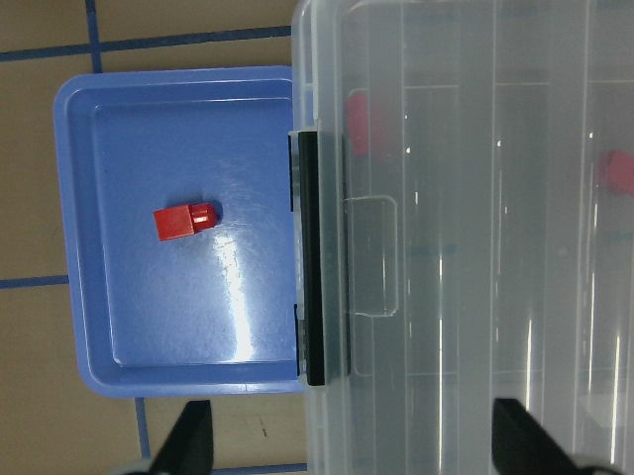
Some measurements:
From the camera, how far is the red block at (185, 220)?
Answer:
The camera is 45.7 centimeters from the red block at (185, 220).
Which one's nearer, the surface at (247, 170) or the surface at (502, 446)?
Answer:
the surface at (502, 446)
In this picture, how far from the camera is the surface at (17, 47)?
Answer:
The camera is 47.0 centimeters from the surface at (17, 47).
Distance from the red block at (185, 220) to the surface at (502, 446)?
Answer:
roughly 38.0 centimeters
Can you tell how far the surface at (314, 51) is from the camera?
Answer:
The camera is 30.3 centimeters from the surface at (314, 51).
the depth at the surface at (275, 257)?
Answer:
It's roughly 48.9 centimeters from the lens.
The surface at (88, 420) — depth?
Answer:
About 51.2 centimeters.
how far away is the surface at (268, 362) from the camera in this shot
Answer:
Roughly 50.2 centimeters from the viewpoint.
